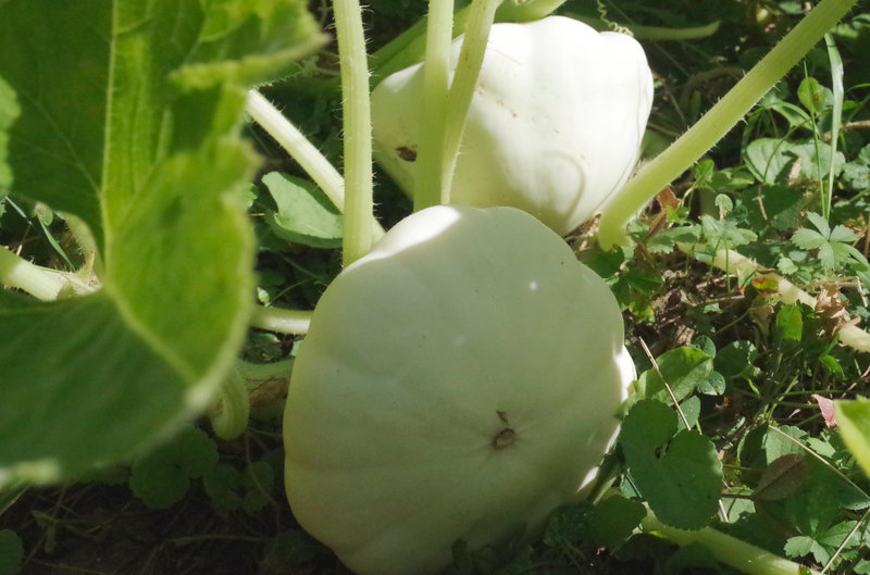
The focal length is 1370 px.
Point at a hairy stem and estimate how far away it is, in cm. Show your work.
Position in the image: (301, 151)
Edges: (248, 92), (381, 236)
Size in the image = √((381 − 248)² + (236 − 92)²) = 196 px
Physical size ≈ 11.5 cm
Depth = focal length × physical size / size in the image = 1370 × 11.5 / 196 = 80.4 cm
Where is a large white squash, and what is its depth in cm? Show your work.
Position in the image: (533, 121)
Edges: (374, 145), (650, 101)
Size in the image = √((650 − 374)² + (145 − 101)²) = 279 px
Physical size ≈ 17.3 cm
Depth = focal length × physical size / size in the image = 1370 × 17.3 / 279 = 84.9 cm
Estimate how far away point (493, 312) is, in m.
0.708
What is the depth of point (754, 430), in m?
0.801
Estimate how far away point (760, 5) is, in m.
1.045
